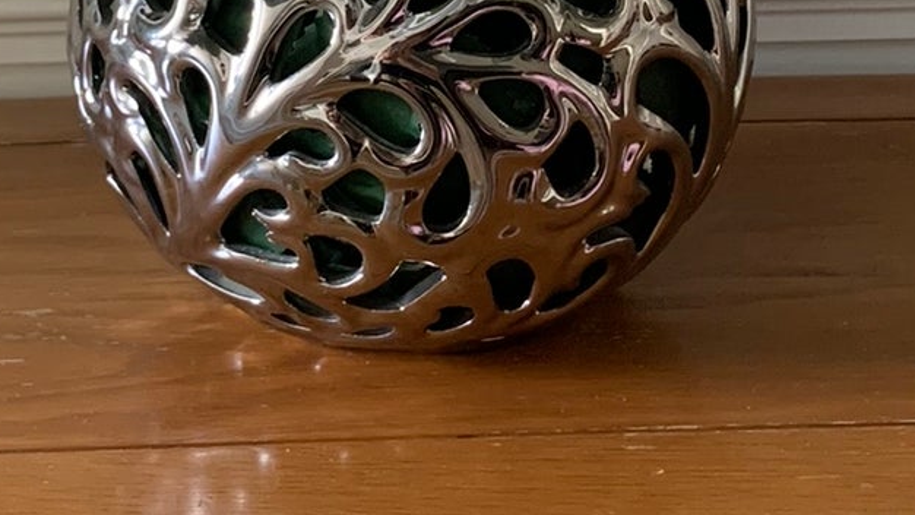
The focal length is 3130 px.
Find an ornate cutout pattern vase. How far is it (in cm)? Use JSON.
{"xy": [418, 119], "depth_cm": 84.4}
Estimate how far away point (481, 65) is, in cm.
84.4
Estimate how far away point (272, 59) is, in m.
0.851
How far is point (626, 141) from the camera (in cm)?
85.7
